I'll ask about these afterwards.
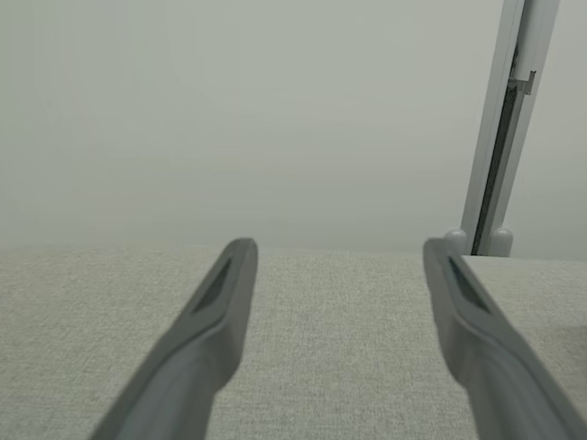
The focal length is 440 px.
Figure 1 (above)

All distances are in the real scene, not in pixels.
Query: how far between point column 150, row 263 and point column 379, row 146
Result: 430 millimeters
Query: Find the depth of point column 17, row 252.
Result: 443 millimeters
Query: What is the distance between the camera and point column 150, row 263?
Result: 410 millimeters
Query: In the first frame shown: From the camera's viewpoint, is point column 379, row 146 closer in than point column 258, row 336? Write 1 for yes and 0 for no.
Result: 0
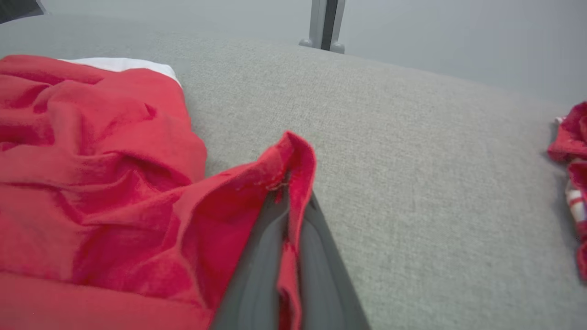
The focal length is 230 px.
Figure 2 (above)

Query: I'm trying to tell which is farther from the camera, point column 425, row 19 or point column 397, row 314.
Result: Point column 425, row 19
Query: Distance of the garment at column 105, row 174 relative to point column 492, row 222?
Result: 235 millimeters
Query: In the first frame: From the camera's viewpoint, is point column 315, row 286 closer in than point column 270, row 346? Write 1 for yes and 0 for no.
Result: 0
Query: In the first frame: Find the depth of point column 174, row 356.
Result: 75 millimeters
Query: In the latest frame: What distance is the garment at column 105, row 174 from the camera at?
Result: 118 millimeters
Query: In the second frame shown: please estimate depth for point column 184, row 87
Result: 207 millimeters
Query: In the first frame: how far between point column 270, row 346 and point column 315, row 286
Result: 87 millimeters
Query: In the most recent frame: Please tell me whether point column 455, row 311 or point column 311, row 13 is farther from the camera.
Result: Point column 311, row 13
